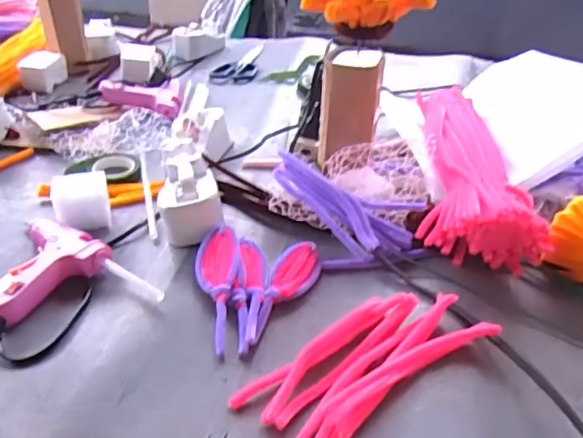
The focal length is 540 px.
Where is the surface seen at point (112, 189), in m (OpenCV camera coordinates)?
(-0.191, -0.030, 0.565)

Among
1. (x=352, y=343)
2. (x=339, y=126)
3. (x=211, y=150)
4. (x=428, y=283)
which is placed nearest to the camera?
(x=352, y=343)

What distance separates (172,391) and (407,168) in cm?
33.7

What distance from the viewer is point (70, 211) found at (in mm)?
497

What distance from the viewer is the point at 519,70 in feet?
2.331

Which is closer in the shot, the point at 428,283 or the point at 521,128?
the point at 428,283

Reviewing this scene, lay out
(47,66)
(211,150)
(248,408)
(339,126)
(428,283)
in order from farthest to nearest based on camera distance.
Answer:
(47,66) > (211,150) > (339,126) > (428,283) > (248,408)

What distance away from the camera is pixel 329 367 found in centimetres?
37.4

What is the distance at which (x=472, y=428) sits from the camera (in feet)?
1.097

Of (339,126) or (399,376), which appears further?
(339,126)

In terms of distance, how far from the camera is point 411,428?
33.5 centimetres

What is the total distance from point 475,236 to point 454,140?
0.494 ft

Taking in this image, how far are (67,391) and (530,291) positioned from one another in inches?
14.63

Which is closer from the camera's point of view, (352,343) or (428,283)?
(352,343)

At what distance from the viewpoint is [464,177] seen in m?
0.494

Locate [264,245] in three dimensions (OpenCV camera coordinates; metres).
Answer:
(-0.026, 0.025, 0.493)

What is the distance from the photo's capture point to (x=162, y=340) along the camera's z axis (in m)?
0.388

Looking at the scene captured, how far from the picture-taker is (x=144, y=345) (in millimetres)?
379

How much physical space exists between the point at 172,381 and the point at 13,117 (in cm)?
45.3

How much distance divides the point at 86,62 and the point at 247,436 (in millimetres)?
706

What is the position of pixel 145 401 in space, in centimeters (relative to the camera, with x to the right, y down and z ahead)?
(-9.5, 11.8, 34.1)

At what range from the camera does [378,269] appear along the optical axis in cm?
47.2

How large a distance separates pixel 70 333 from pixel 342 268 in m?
0.229
